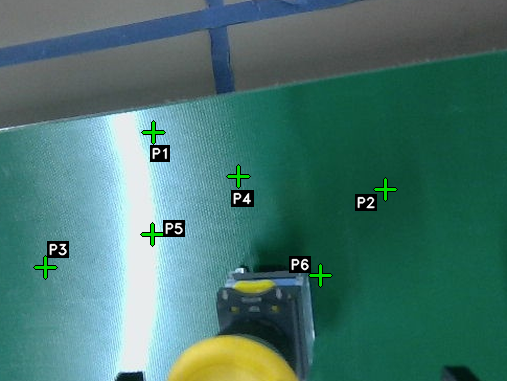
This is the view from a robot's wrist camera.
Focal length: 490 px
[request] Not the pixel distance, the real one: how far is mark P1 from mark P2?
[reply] 9.2 cm
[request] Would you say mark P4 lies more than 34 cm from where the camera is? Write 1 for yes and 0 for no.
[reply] 0
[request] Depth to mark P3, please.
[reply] 21.6 cm
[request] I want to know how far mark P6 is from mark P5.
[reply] 7.1 cm
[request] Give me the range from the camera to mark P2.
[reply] 18.0 cm
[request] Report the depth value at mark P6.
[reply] 19.1 cm
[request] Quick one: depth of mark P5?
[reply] 20.3 cm
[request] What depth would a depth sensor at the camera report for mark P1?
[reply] 19.4 cm
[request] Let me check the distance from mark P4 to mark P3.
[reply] 9.9 cm
